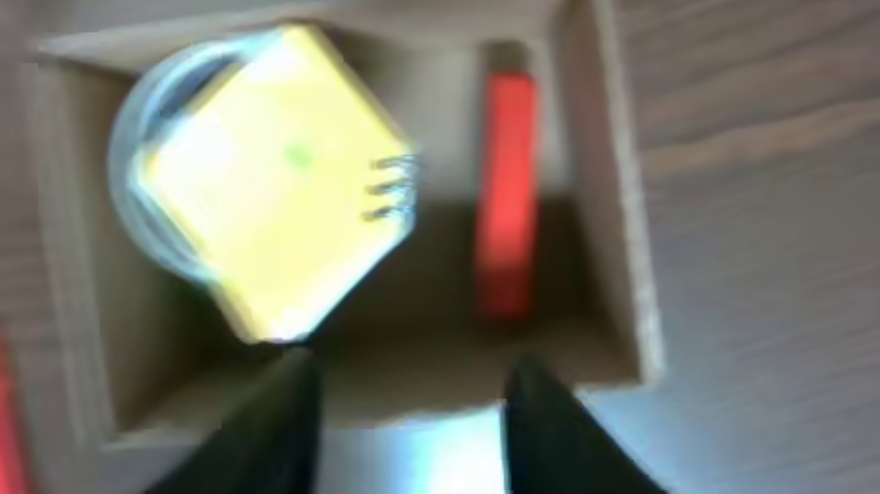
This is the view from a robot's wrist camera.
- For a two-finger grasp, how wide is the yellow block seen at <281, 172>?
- 3.2 inches or so.
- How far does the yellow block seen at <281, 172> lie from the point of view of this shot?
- Looks like 8.3 inches.
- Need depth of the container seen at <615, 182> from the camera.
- About 8.4 inches from the camera.
